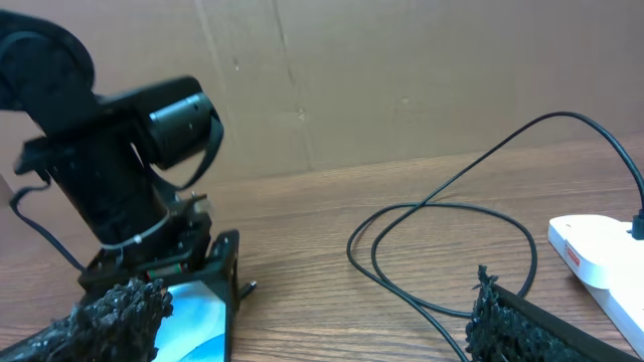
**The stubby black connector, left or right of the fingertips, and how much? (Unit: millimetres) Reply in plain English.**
Estimate: 263 mm to the right.

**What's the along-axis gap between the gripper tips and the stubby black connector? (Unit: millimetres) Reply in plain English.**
160 mm ahead.

